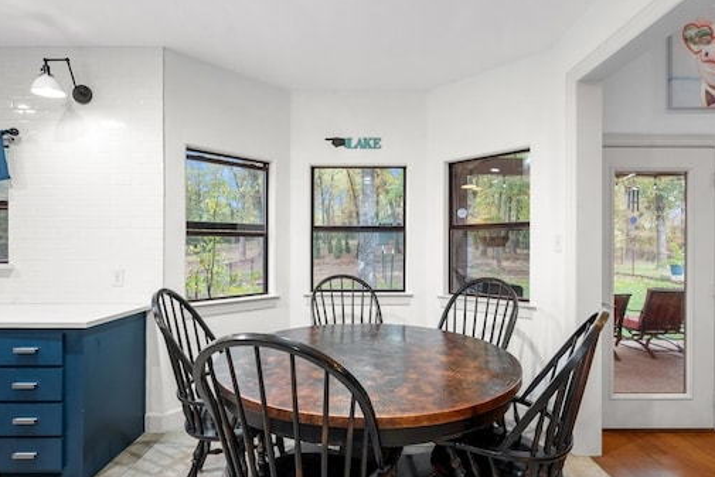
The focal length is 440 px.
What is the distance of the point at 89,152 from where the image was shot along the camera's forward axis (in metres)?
2.96

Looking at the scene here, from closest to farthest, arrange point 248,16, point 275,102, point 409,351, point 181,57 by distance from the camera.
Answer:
point 409,351 → point 248,16 → point 181,57 → point 275,102

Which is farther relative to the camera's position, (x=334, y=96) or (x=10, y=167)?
(x=334, y=96)

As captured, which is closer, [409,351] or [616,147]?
[409,351]

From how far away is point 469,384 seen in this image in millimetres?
1599

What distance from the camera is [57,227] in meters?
2.94

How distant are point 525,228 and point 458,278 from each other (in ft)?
2.31

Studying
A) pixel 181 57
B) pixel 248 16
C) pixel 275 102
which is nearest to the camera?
pixel 248 16

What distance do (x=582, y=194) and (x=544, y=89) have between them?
32.6 inches

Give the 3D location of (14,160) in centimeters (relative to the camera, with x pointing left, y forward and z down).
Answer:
(234, 292, -53)

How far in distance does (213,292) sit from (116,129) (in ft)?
4.40

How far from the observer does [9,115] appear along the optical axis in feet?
9.64

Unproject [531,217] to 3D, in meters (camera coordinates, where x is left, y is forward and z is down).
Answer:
(-1.21, 3.18, -0.15)

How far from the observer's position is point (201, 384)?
4.16 ft

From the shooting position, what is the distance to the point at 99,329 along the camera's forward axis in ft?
7.89

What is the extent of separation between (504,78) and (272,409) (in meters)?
2.97

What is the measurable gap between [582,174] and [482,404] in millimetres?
1888

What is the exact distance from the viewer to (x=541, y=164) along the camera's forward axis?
3103mm

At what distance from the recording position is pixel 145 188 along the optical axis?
2.98 metres

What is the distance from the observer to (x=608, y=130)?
10.1 ft

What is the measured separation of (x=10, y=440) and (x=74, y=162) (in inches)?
69.1

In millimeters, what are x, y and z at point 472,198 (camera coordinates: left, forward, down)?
(-922, 3665, -319)

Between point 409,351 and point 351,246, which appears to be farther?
point 351,246
